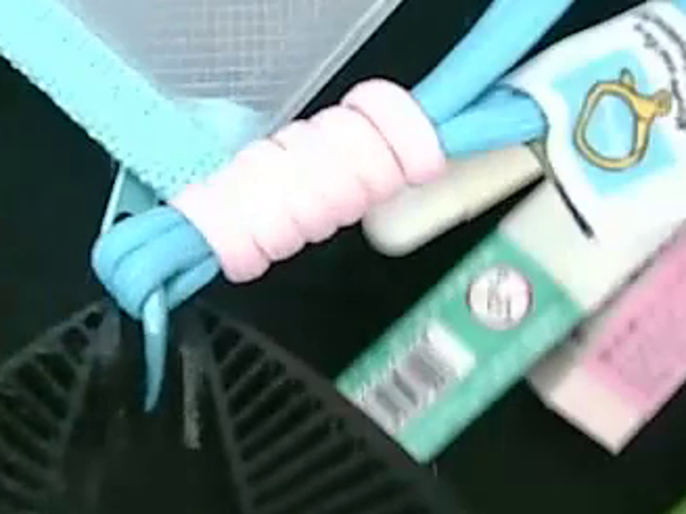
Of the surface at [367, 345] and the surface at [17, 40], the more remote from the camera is the surface at [367, 345].
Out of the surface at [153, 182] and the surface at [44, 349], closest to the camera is the surface at [44, 349].
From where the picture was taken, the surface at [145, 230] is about 13 centimeters away.
